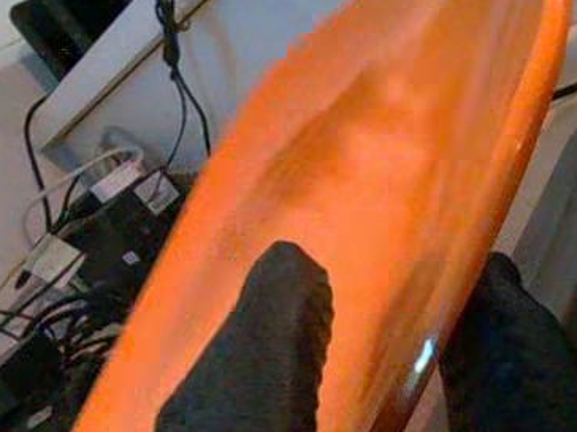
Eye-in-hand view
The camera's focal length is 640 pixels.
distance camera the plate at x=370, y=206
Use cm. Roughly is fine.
18 cm.
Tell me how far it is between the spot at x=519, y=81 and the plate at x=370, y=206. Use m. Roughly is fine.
0.10 m.
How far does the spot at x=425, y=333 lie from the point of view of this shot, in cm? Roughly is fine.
8 cm.
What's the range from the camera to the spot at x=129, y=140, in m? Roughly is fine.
0.75 m.
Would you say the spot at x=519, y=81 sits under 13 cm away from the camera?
Yep.
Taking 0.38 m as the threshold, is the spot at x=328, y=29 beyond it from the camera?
Nope.
